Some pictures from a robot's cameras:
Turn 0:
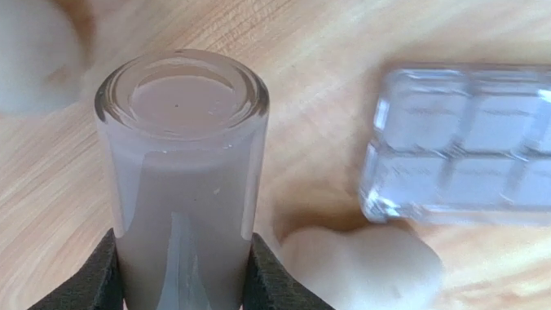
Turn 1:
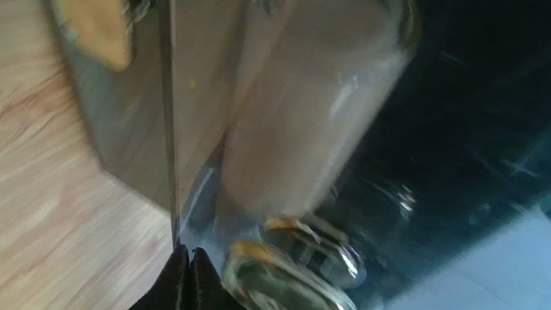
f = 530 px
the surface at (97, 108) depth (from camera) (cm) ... 25
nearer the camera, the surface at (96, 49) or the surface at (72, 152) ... surface at (96, 49)
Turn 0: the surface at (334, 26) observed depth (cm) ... 15
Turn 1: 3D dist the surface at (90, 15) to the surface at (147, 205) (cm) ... 29
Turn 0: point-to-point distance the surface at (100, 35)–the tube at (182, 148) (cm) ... 7
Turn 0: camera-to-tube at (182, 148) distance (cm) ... 9
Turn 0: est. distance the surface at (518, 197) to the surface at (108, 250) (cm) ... 13
